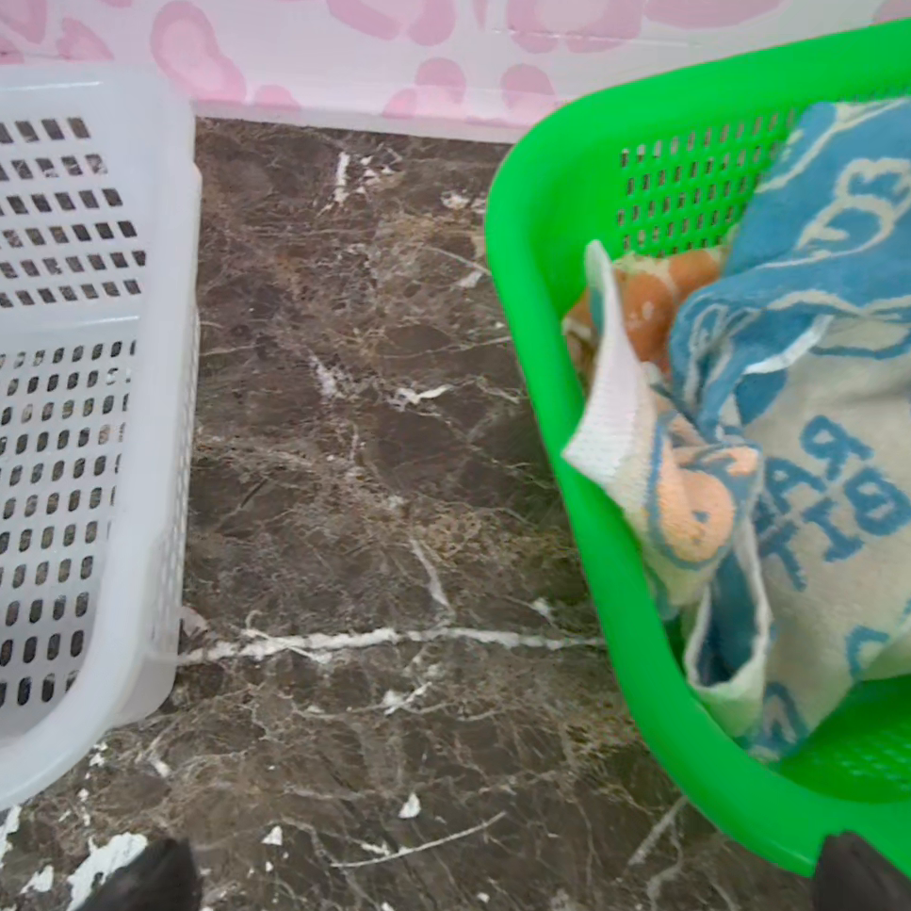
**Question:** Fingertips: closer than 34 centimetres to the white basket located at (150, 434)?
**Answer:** yes

